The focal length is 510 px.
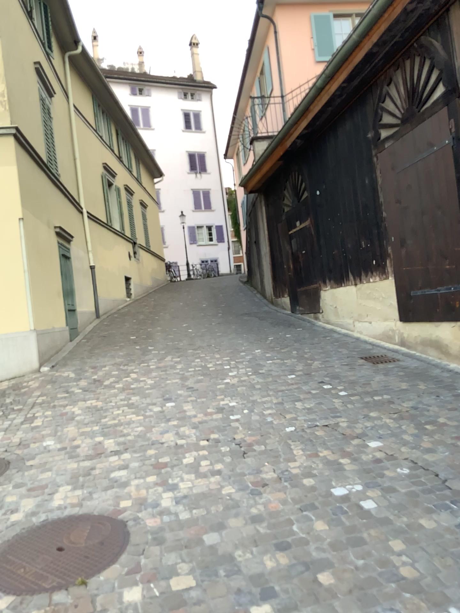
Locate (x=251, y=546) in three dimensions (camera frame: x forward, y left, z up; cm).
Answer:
(262, -11, -124)

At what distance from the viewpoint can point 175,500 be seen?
3.18m

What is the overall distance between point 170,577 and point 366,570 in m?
0.92

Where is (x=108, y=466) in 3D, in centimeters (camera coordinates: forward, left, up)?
(382, 92, -122)

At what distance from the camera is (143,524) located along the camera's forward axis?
2.93m

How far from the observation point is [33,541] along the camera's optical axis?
2842 millimetres

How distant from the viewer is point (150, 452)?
159 inches

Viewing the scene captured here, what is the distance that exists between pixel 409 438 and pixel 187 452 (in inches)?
66.9

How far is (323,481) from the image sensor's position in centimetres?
327

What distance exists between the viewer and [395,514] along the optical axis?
281 centimetres

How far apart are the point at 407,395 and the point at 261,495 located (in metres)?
2.35

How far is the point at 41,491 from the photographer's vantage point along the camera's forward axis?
11.5 ft

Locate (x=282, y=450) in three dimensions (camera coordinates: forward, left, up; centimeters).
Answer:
(384, -39, -110)

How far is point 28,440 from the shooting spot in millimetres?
4621

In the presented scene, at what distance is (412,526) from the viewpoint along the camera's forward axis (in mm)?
2684
